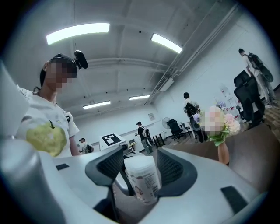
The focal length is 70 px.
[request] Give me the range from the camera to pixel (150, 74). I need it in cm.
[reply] 281.5
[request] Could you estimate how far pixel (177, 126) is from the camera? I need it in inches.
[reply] 118.0
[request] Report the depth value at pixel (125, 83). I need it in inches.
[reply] 112.7
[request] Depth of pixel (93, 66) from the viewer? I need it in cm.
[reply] 157.9
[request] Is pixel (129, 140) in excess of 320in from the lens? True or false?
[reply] False
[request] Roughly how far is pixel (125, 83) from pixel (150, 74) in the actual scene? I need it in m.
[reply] 1.280
